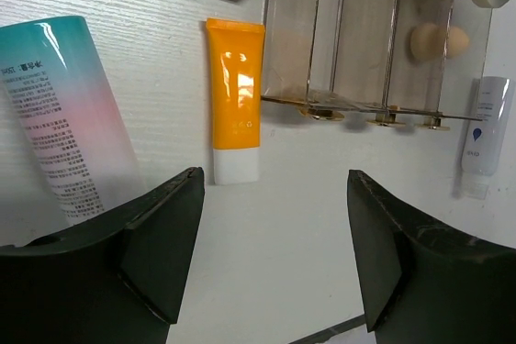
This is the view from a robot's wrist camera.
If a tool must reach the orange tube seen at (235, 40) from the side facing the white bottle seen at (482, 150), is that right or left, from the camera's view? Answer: Right.
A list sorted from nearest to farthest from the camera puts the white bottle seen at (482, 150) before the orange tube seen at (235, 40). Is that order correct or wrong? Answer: Wrong.
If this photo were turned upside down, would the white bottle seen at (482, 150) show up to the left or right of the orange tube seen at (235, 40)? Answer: Left.
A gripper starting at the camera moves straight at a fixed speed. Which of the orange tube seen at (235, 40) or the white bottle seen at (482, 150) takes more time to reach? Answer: The white bottle.
